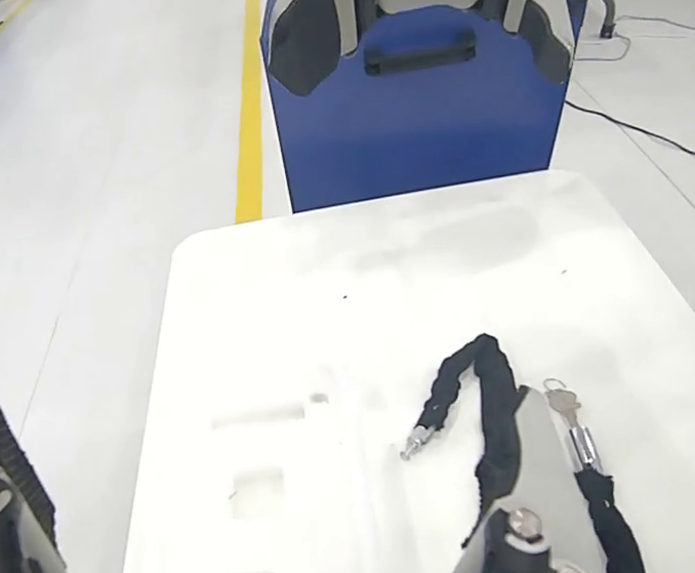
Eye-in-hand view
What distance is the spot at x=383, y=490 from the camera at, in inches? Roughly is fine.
17 inches

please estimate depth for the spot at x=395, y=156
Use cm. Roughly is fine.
80 centimeters

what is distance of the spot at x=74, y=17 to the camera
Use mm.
3987 millimeters

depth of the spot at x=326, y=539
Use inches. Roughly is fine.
15 inches

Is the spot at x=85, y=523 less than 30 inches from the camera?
no

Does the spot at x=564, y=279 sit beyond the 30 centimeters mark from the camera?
yes

